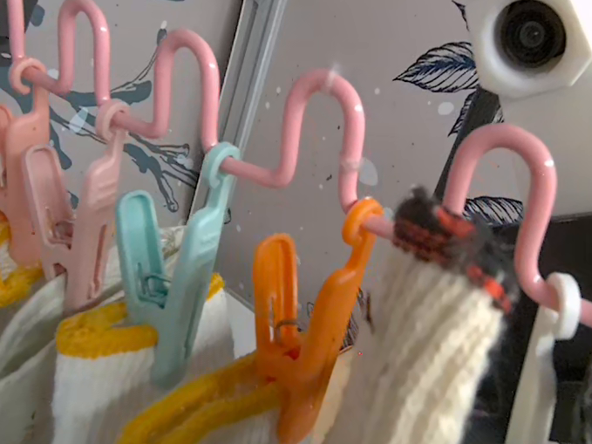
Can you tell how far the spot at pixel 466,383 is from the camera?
That's 7.6 centimetres.
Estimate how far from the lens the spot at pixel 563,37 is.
16.7 centimetres.
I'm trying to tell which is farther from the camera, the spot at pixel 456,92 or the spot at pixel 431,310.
It would be the spot at pixel 456,92.
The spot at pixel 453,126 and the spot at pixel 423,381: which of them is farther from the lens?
The spot at pixel 453,126 is the farther one.
